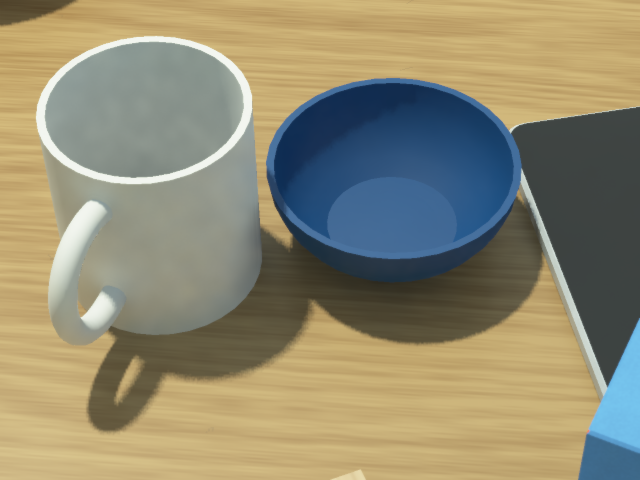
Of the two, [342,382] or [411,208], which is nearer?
[342,382]

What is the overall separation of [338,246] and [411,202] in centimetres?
7.0

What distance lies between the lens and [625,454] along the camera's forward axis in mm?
383

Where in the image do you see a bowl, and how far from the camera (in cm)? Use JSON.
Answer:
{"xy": [393, 177], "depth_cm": 65.5}

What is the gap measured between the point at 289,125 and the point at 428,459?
0.146 metres

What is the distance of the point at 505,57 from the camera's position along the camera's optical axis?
2.328ft

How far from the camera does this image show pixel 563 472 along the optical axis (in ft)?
1.842

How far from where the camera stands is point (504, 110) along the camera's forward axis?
2.252ft

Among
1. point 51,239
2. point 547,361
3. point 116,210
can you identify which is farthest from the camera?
point 51,239

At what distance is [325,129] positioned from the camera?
64.6cm

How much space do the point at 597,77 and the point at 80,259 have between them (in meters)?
0.267

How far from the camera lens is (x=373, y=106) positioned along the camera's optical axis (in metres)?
0.650

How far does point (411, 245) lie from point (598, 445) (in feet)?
0.820

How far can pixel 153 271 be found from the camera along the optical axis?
0.579m

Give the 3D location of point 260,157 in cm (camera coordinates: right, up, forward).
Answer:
(-2.5, 3.5, 66.9)

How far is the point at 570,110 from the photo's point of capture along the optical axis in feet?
2.250

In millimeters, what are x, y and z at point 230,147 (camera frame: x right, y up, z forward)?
(-31, 32, 557)

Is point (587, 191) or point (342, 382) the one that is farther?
point (587, 191)
